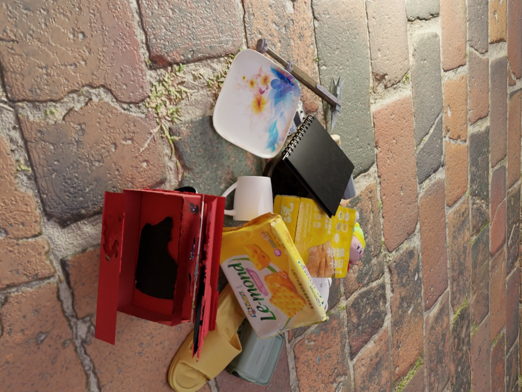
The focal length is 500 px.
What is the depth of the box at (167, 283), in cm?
74.9
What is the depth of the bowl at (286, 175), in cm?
109.6
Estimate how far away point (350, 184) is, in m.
1.229
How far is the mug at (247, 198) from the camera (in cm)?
101.2
